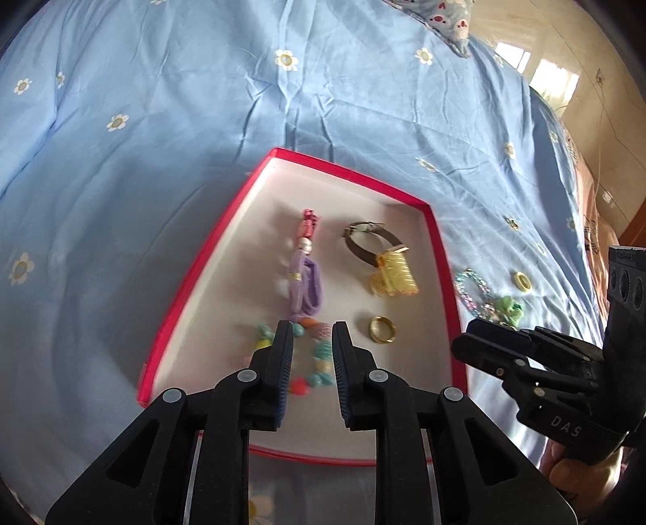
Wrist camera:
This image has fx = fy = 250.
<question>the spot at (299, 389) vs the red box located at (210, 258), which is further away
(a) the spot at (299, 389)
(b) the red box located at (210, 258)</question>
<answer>b</answer>
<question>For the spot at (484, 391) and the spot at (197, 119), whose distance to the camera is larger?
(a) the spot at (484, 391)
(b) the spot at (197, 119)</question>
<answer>b</answer>
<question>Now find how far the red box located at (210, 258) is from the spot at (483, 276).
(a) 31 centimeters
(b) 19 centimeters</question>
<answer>a</answer>
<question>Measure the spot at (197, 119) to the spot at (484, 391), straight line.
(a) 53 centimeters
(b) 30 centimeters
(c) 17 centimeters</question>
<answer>a</answer>
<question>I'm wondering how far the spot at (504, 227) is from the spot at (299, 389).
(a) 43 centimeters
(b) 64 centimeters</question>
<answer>a</answer>
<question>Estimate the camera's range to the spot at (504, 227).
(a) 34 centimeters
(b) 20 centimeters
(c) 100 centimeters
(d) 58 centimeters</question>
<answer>a</answer>
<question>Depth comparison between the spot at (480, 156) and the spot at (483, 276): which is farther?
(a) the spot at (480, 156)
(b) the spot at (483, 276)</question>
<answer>a</answer>
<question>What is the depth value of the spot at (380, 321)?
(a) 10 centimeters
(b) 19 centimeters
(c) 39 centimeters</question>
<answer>b</answer>
